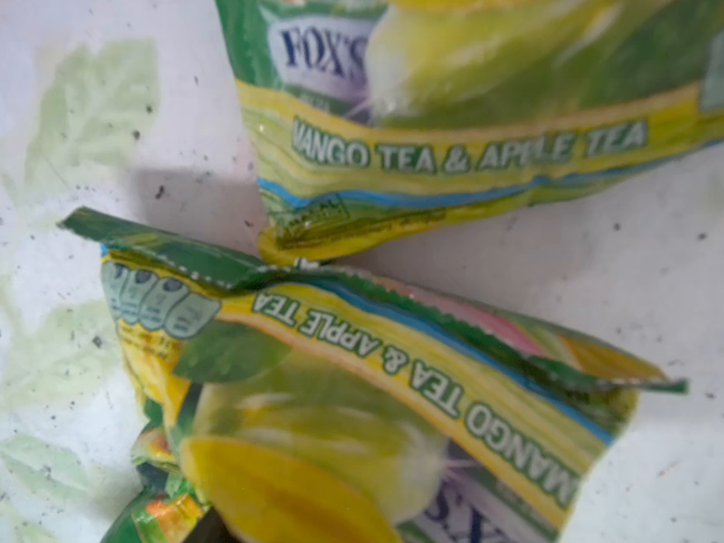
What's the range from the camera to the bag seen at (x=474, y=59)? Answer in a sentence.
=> Looking through the camera, the bag seen at (x=474, y=59) is about 6.5 cm away.
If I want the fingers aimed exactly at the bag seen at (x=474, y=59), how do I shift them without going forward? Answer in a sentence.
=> The end effector points straight at the bag seen at (x=474, y=59) after shifting 2.0 cm right and 8.9 cm up.
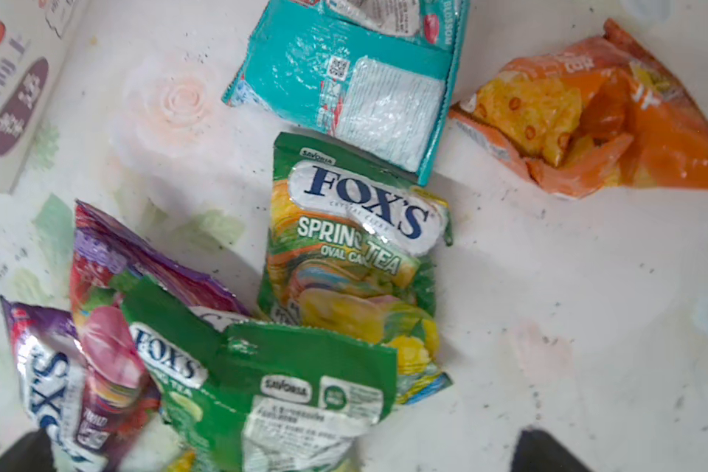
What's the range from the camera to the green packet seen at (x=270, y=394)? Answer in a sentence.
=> Looking through the camera, the green packet seen at (x=270, y=394) is about 21.2 cm away.
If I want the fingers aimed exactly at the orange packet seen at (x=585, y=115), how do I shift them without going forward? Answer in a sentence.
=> The end effector points straight at the orange packet seen at (x=585, y=115) after shifting 15.7 cm right and 0.0 cm up.
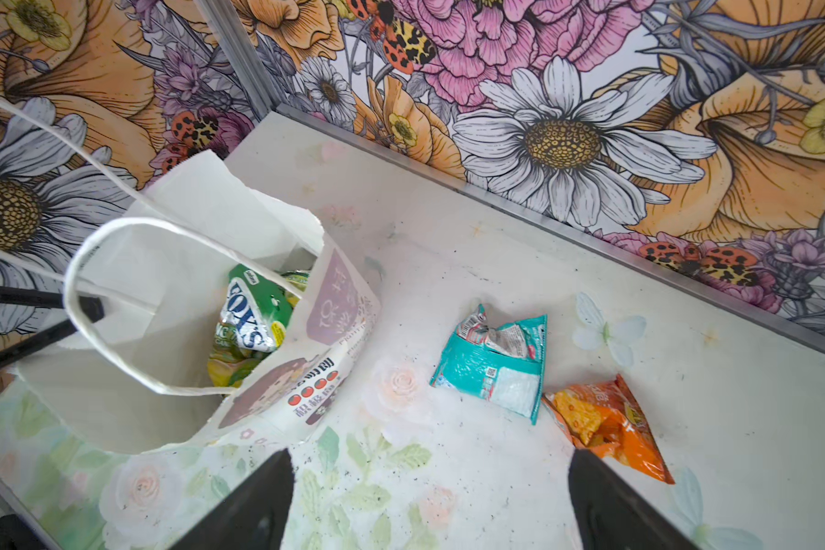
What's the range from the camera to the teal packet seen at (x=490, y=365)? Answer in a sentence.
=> Looking through the camera, the teal packet seen at (x=490, y=365) is about 39.8 cm away.
